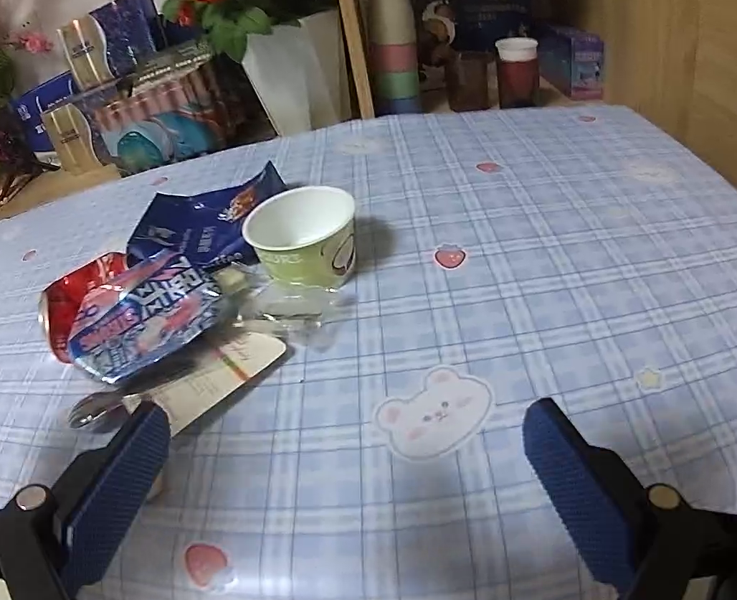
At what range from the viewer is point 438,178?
0.446 meters

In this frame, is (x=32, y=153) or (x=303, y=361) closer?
(x=303, y=361)

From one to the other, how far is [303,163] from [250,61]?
0.194 m

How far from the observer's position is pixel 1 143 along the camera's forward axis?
0.799 meters

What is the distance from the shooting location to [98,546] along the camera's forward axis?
0.216 feet

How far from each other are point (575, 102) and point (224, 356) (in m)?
0.684

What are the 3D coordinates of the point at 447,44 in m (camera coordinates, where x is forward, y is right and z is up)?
(0.693, 0.146, 0.456)

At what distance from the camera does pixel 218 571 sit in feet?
0.619

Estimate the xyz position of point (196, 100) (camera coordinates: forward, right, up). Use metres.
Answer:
(0.575, -0.255, 0.296)

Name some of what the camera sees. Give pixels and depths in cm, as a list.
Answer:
- table (599,266): 31.2 cm

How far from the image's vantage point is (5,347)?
34.8 centimetres

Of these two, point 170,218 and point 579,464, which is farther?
point 170,218

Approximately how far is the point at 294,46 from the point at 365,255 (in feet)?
1.198

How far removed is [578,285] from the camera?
11.89 inches

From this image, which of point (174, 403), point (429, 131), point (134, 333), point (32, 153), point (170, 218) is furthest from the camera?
point (32, 153)

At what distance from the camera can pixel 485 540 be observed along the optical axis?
0.187 metres

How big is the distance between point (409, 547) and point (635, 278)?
253 mm

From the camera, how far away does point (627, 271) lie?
0.303 metres
